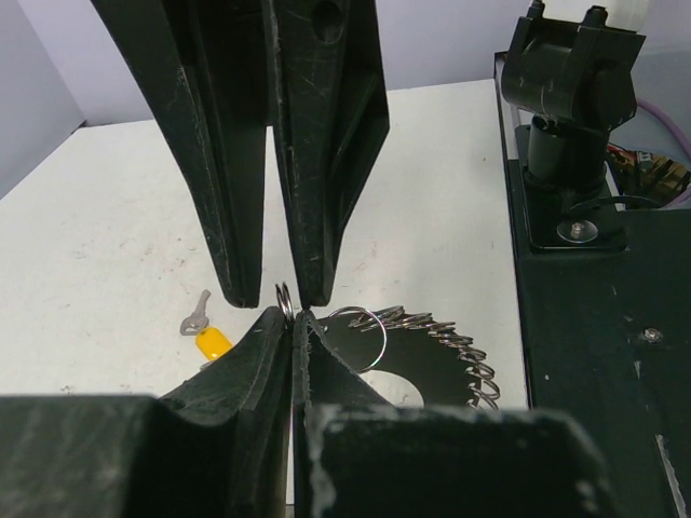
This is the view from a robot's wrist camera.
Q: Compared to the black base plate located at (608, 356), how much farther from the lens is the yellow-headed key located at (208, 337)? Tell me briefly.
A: Roughly 68 mm farther from the camera.
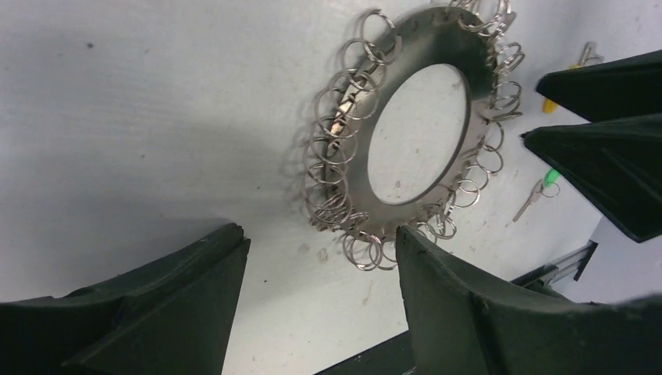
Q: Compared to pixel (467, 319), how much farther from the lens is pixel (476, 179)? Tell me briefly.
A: Roughly 200 mm farther from the camera.
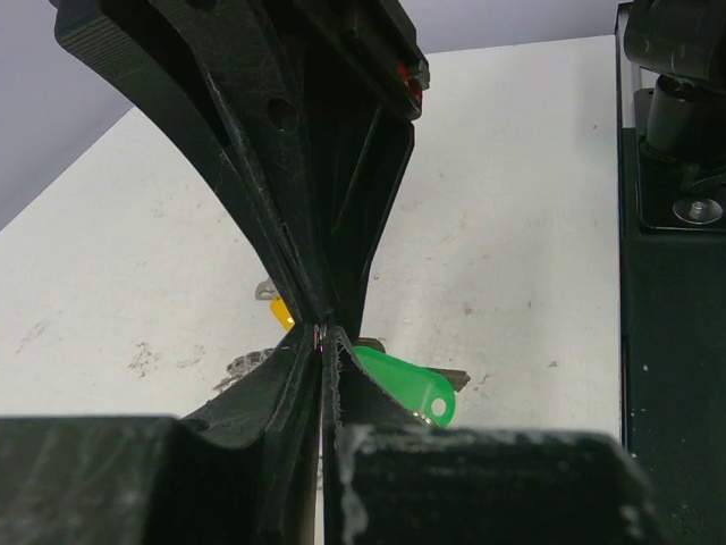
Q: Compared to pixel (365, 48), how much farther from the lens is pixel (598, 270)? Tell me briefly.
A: Roughly 223 mm farther from the camera.
